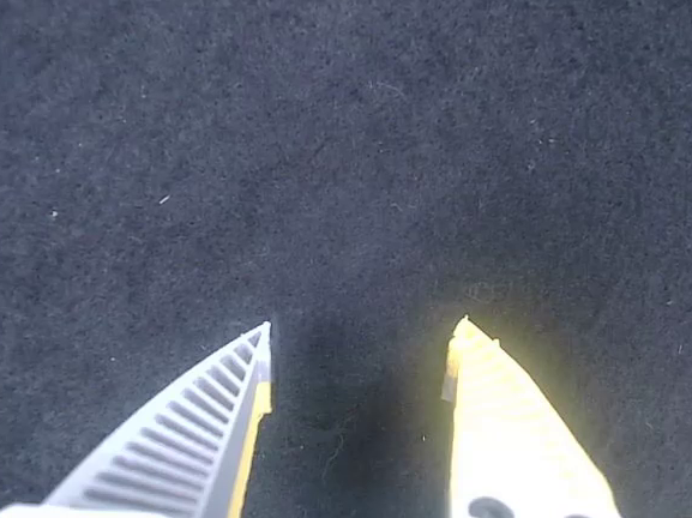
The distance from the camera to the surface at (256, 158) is 14cm.
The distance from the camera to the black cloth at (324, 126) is 14cm.
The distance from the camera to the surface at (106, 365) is 14cm.
